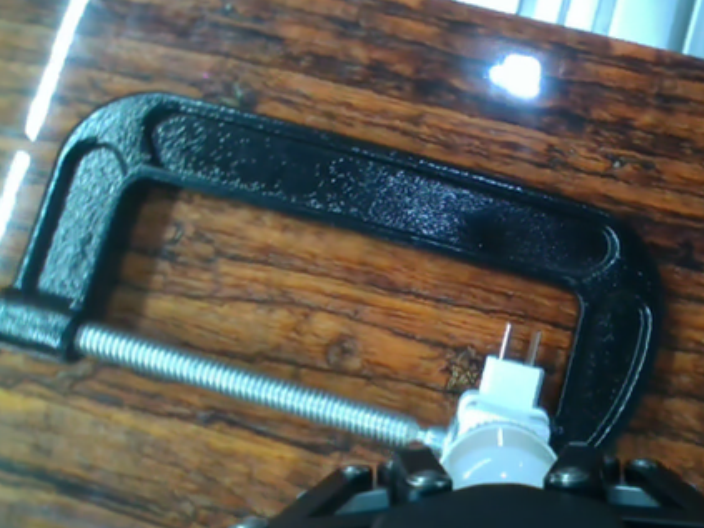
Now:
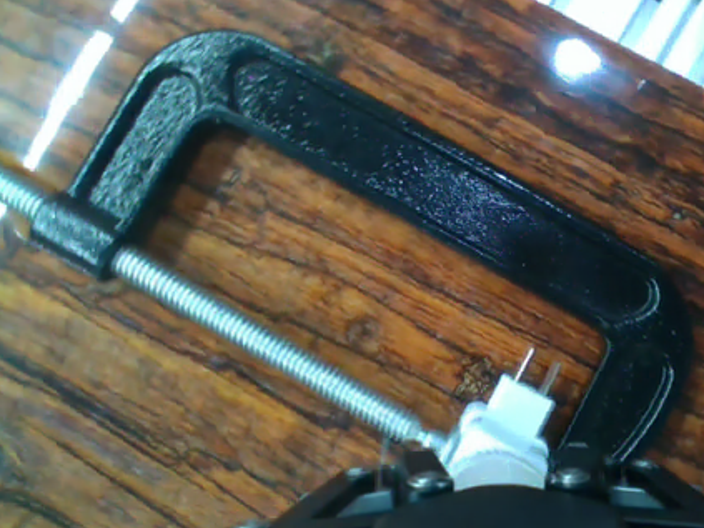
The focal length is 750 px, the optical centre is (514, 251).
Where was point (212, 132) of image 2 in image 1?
[144, 194]
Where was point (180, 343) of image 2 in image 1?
[164, 407]
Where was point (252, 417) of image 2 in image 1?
[251, 461]
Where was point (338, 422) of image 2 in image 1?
[338, 445]
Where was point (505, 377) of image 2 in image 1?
[490, 358]
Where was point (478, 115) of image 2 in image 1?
[401, 116]
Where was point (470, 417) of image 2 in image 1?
[464, 404]
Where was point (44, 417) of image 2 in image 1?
[42, 512]
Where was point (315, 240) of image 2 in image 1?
[273, 274]
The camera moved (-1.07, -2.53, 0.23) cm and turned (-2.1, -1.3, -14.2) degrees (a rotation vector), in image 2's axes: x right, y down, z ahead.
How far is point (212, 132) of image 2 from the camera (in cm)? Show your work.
Match in image 1: (144, 194)
Lens distortion: small
With the camera's turn undone = (144, 194) rotated by (2.1, 1.3, 14.2) degrees = (191, 81)
Shift in y = 81 - 132 = -51 px
Pixels from centre = 81 - 251 = -170 px
Depth = (focal length * move down - pixels from centre * move ahead) / shift = (750 * (-2.53) - (-170) * 0.23) / (-51) = (-1897.5 - (-39.1)) / (-51) = -1858.4 / (-51) = 36.4 cm
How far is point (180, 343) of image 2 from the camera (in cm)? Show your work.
Match in image 1: (164, 407)
Lens distortion: small
With the camera's turn undone = (164, 407) rotated by (2.1, 1.3, 14.2) degrees = (162, 290)
Shift in y = 290 - 343 = -53 px
Pixels from centre = 290 - 251 = 39 px
Depth = (focal length * move down - pixels from centre * move ahead) / shift = (750 * (-2.53) - 39 * 0.23) / (-53) = (-1897.5 - 8.97) / (-53) = -1906.47 / (-53) = 36.0 cm
